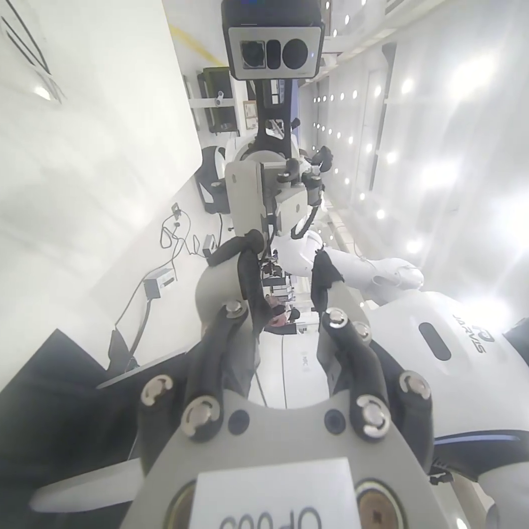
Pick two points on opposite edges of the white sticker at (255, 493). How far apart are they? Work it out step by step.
Actual size ≈ 3.4 cm
Opposite edges: (193, 493), (354, 493)
Apparent size = 354 − 193 = 161 px
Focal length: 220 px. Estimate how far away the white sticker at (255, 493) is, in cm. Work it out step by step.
Distance from the camera = focal length × actual size ÷ apparent size = 220 × 3.4 ÷ 161 = 4.6 cm
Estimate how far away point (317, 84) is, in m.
6.056
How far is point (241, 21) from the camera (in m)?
0.135
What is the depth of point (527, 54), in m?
3.014
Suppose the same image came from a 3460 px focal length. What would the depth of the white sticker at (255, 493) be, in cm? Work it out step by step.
Distance from the camera = focal length × actual size ÷ apparent size = 3460 × 3.4 ÷ 161 = 73.1 cm
